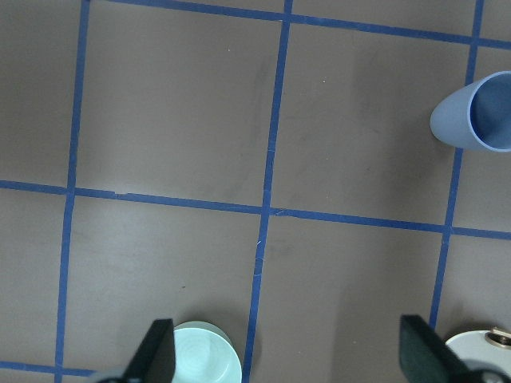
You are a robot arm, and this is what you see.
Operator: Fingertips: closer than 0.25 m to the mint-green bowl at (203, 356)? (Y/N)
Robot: N
